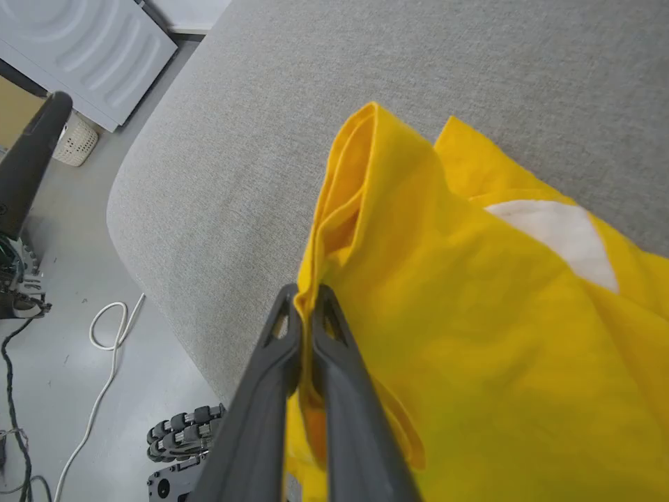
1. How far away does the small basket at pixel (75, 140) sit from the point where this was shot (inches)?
59.5 inches
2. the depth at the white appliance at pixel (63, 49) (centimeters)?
115.8 centimeters
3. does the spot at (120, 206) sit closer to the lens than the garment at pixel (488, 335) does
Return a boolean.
False
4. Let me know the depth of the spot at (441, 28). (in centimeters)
23.7 centimeters
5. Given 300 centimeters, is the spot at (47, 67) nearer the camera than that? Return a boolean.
True
